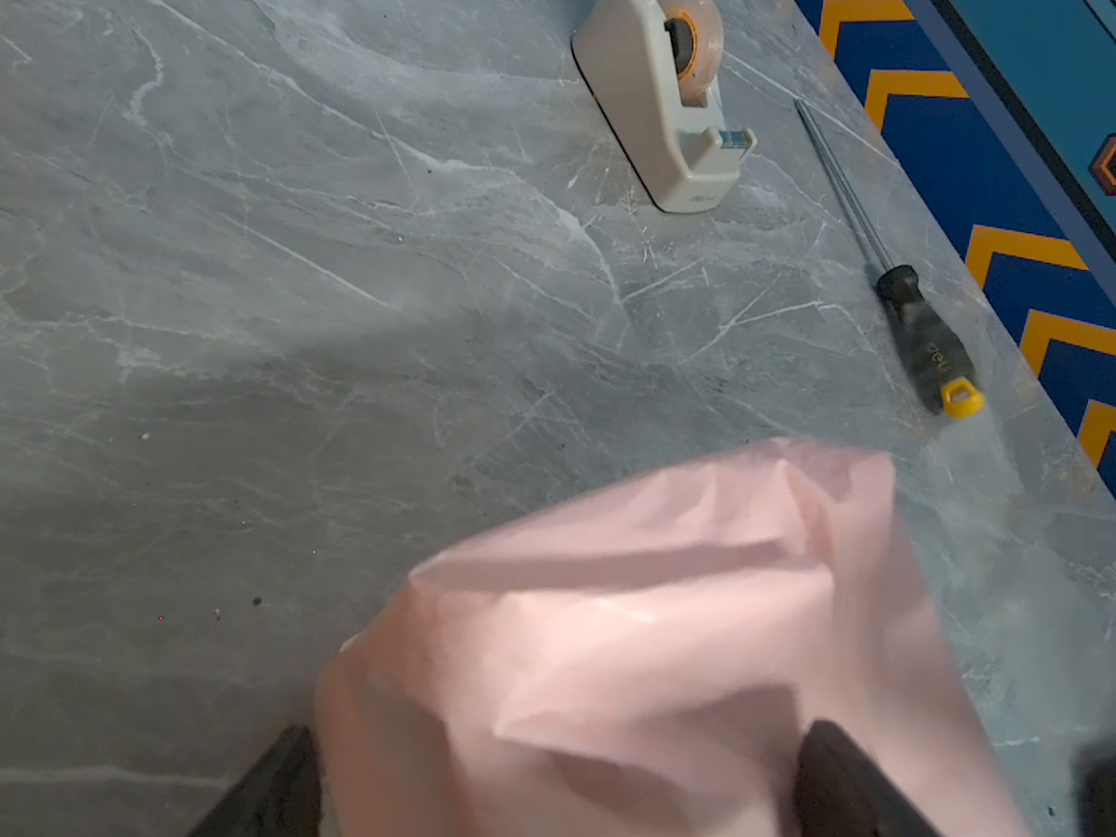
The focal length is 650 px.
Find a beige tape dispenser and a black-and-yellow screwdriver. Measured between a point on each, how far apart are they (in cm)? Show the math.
Beige tape dispenser: at (651, 37), depth ≈ 33.7 cm
Black-and-yellow screwdriver: at (935, 356), depth ≈ 39.9 cm
Offset in the image plane ≈ 23.7 cm
Depth offset = 39.9 - 33.7 = 6.2 cm
Total distance = √(offset in the image plane² + depth offset²) = √(23.7² + 6.2²) = 24.5 cm
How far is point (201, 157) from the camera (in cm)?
23.4
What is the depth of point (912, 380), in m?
0.412
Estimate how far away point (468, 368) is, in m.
0.253
